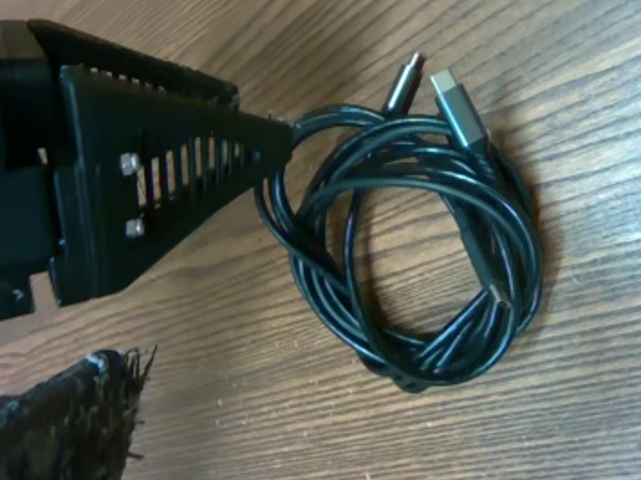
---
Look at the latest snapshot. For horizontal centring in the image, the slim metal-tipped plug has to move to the left.
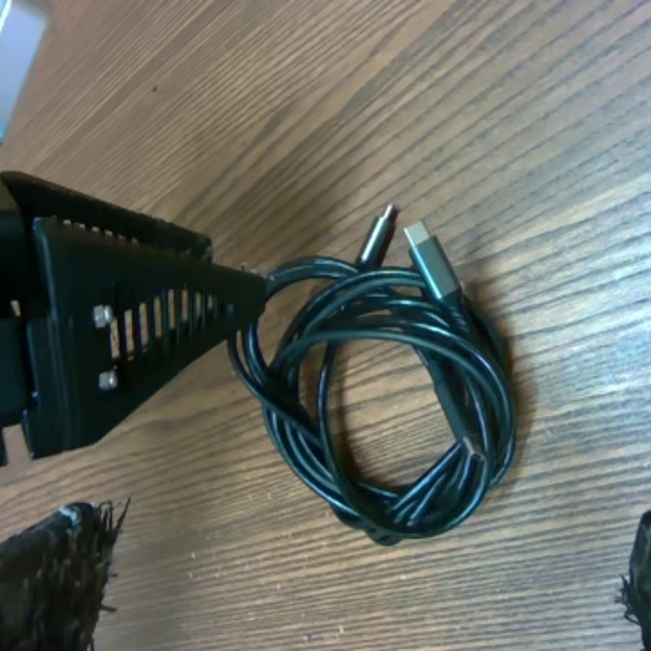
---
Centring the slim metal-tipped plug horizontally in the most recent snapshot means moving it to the left.
